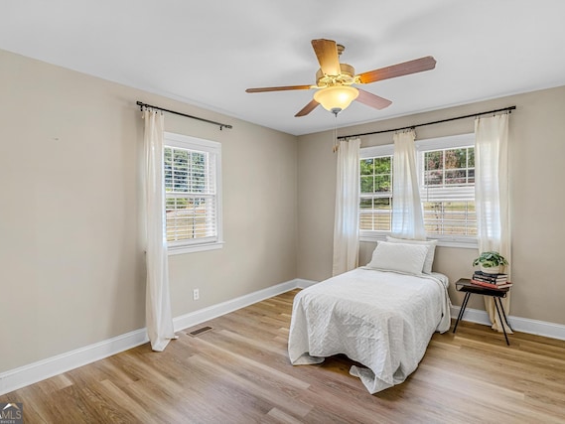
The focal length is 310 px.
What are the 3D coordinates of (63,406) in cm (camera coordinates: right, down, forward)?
(-154, 136, 217)

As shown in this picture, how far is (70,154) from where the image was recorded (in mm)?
2688

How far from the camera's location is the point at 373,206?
4.50m

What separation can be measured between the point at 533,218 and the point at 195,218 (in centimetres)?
371

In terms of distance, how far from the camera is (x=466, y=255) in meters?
3.76

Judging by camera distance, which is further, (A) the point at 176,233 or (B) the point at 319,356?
(A) the point at 176,233

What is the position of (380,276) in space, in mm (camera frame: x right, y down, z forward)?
(1094, 720, 3530)

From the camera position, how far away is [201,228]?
3.84 m

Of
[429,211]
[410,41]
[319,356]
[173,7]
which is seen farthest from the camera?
[429,211]

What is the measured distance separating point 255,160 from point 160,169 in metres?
1.62

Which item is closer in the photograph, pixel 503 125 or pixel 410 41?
pixel 410 41

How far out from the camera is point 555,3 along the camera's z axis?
1906mm

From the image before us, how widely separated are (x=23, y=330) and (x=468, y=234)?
14.8 ft

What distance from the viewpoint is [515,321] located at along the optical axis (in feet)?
11.3

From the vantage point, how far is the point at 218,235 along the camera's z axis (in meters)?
4.04

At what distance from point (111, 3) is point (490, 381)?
370 centimetres

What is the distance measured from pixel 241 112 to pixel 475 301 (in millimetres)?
3619

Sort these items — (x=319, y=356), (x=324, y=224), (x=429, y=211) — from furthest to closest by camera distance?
(x=324, y=224), (x=429, y=211), (x=319, y=356)

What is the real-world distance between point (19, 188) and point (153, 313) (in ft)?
5.13

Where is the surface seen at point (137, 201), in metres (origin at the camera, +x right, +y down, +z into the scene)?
(-1.46, -0.11, 3.14)

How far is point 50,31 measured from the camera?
6.98 feet

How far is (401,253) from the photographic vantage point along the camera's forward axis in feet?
12.3

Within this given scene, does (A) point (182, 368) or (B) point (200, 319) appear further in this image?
(B) point (200, 319)
